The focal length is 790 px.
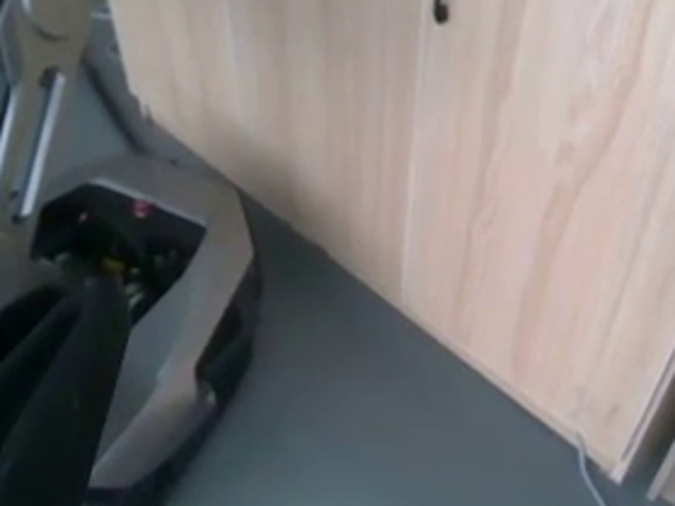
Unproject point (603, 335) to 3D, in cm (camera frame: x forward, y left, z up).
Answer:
(92.7, -31.8, -9.8)

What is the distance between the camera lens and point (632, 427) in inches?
37.73

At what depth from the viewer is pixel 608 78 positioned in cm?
77.2

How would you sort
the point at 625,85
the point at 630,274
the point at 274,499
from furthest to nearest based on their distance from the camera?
the point at 274,499
the point at 630,274
the point at 625,85

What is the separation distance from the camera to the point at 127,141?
1528 millimetres

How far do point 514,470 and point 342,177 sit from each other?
0.478 meters

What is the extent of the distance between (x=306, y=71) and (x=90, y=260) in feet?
1.309

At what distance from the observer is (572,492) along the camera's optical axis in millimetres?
1046

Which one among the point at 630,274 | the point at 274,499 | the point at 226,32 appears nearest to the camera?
the point at 630,274

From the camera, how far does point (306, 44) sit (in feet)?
3.538

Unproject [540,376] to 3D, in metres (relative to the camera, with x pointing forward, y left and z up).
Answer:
(1.043, -0.275, -0.165)

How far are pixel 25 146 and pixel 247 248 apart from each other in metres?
0.335

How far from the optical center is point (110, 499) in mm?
880

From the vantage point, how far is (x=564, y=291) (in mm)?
938

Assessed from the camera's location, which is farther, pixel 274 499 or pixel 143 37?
pixel 143 37

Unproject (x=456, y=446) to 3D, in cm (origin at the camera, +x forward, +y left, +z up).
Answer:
(109.2, -17.0, -27.1)

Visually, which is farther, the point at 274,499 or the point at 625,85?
the point at 274,499

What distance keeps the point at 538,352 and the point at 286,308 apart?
416 mm

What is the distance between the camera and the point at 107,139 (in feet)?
5.066

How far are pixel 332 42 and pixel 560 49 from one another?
0.338 metres

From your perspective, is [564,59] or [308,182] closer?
[564,59]

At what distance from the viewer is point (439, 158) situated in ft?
3.261

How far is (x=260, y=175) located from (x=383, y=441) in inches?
19.27
